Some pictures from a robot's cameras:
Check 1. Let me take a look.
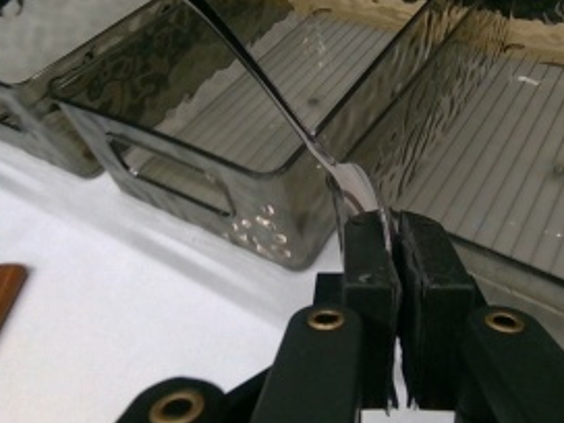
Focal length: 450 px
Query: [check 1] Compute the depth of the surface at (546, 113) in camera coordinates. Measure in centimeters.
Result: ~28.2 centimetres
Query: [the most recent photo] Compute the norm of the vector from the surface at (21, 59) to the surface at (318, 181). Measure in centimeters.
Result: ~32.7 centimetres
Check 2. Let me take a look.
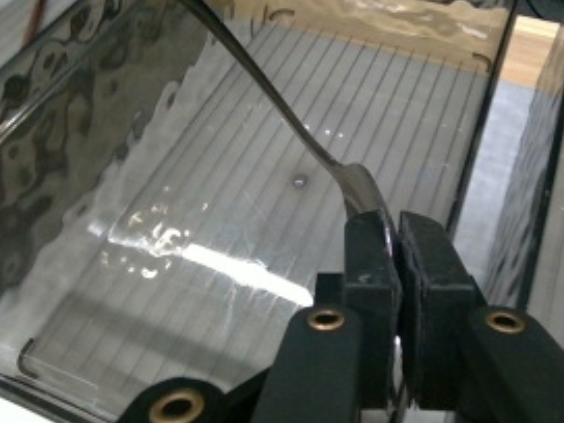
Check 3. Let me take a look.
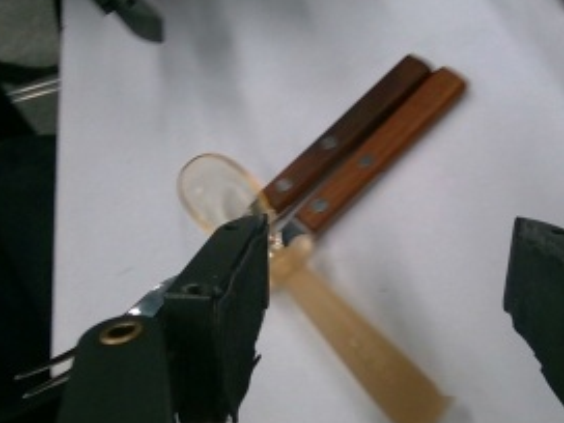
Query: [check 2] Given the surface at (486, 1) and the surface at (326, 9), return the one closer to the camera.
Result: the surface at (486, 1)
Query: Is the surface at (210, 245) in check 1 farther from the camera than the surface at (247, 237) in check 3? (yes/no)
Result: yes
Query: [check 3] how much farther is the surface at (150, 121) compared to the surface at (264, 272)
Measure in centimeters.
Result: ~13.2 centimetres
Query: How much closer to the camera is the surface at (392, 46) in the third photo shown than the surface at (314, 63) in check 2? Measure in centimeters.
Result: 5.9 centimetres
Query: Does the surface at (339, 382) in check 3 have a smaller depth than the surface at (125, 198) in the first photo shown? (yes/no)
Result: yes
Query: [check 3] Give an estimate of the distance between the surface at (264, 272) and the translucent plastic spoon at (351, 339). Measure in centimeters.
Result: ~6.2 centimetres
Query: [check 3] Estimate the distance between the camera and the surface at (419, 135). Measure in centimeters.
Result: ~18.7 centimetres
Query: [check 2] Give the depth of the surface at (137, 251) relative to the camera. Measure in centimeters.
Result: ~22.3 centimetres
